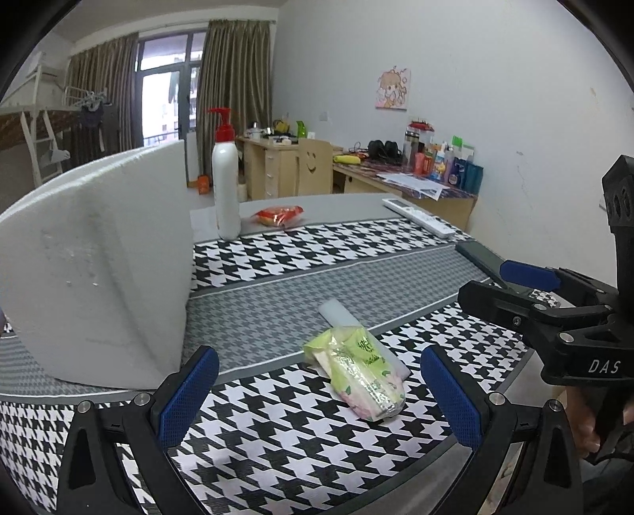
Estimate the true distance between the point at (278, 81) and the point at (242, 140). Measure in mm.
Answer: 1168 mm.
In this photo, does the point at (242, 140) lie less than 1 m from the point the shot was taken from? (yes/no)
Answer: No.
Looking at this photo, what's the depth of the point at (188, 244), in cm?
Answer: 25 cm.
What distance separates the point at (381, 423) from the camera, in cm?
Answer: 16 cm.
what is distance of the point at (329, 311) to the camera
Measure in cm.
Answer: 24 cm.
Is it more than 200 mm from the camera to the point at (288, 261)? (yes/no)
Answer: Yes.
